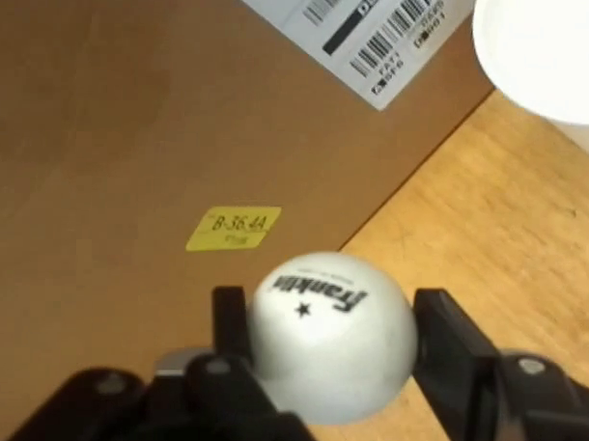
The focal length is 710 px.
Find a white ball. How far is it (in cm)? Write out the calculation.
Location: (330, 316)
Edges: (321, 253), (346, 421)
Span in the image = sqrt((346 - 321)**2 + (421 - 253)**2) = 170 px
Actual span ~ 3.8 cm
Distance = focal length * actual span / span in the image = 710 * 3.8 / 170 = 15.9 cm
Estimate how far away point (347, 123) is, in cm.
30.7
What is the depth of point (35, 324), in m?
0.29
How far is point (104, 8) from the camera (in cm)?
19.7
